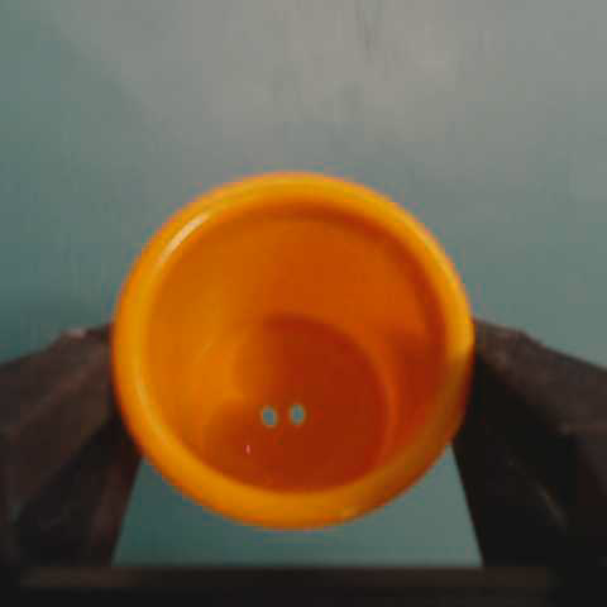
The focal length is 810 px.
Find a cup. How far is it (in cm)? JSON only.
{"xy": [292, 348], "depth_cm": 15.7}
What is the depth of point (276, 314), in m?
0.16
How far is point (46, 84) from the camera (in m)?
0.28
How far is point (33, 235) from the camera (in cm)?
26.2
